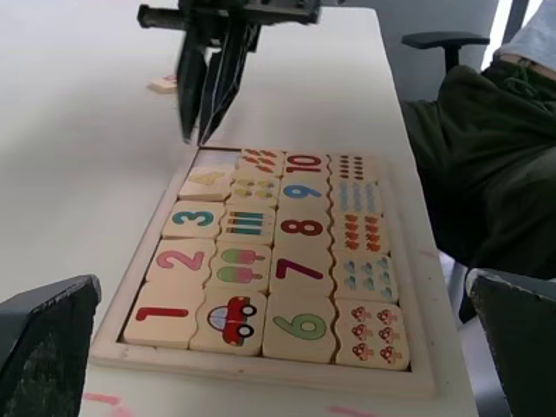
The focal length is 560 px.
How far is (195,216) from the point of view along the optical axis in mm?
290

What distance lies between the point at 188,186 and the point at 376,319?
141 mm

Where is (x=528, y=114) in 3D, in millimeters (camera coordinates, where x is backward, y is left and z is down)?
(-983, -426, -160)

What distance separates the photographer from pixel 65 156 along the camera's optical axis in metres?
0.347

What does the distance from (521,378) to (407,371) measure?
0.427 ft

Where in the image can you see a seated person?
(544,149)

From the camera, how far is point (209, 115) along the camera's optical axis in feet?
1.143

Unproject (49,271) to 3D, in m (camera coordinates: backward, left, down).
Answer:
(-0.246, 0.105, 0.029)

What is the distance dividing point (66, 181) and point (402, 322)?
20.7 centimetres

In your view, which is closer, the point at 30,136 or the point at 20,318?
the point at 20,318

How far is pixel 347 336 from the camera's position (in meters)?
0.221

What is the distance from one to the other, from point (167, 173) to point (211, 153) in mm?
37

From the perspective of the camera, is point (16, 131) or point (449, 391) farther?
point (16, 131)

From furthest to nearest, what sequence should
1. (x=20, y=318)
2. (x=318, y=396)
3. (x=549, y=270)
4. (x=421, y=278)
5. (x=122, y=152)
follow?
(x=549, y=270) > (x=122, y=152) > (x=421, y=278) > (x=318, y=396) > (x=20, y=318)

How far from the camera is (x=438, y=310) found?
245mm

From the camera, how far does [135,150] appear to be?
359mm

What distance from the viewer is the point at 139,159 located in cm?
35.0

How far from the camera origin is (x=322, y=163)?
13.77 inches
